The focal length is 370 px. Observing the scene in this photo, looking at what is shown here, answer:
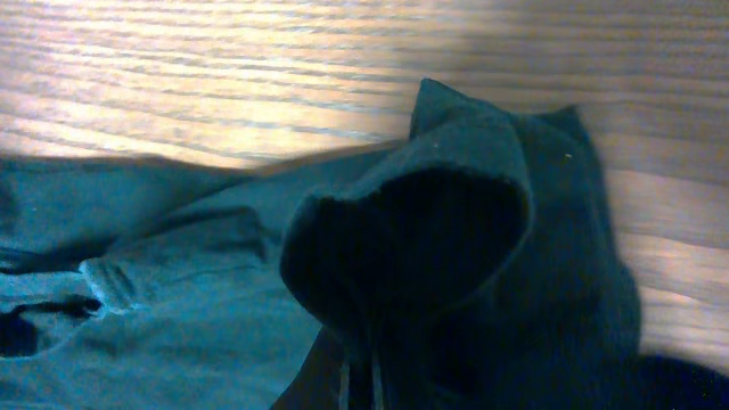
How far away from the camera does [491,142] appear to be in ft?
0.477

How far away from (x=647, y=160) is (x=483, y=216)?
0.232ft

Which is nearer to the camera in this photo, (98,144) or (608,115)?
(608,115)

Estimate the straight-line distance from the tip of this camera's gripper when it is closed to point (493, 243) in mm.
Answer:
80

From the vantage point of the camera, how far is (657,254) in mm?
148

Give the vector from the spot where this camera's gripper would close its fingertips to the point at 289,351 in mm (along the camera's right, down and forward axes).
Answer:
(-31, 30, 66)

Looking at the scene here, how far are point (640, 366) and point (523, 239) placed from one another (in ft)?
0.230

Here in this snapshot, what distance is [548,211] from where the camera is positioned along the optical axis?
0.154 metres

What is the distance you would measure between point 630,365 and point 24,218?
0.919 feet

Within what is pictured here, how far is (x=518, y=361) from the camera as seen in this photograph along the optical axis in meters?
0.156

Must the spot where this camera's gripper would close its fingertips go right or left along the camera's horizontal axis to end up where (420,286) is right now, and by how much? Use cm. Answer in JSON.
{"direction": "right", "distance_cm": 2.4}

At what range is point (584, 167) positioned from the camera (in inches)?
5.98

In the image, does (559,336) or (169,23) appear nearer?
(559,336)

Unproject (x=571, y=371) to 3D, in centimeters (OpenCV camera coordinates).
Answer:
(8.8, 7.1, 15.4)

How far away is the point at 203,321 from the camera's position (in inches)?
6.65

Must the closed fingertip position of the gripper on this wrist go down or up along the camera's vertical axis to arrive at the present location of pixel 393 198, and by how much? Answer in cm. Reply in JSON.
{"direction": "up", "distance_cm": 3.7}

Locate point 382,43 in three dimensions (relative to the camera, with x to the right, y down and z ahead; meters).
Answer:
(0.009, -0.071, 0.164)

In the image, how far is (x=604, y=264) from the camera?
15.2 cm

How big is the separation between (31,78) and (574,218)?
10.74 inches

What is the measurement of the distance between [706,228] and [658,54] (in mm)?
72

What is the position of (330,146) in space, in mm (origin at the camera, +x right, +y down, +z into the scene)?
(-14, -26, 168)

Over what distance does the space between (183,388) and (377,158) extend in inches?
5.46

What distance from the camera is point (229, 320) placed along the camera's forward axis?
6.58 inches

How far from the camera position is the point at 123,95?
0.183 m

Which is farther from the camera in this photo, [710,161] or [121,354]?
[121,354]
